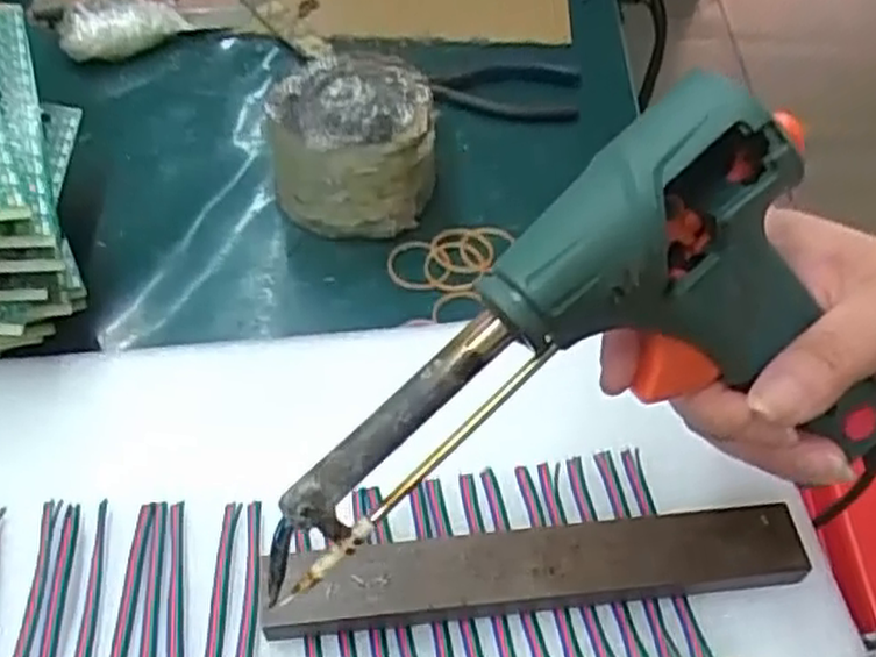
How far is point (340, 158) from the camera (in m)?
0.43
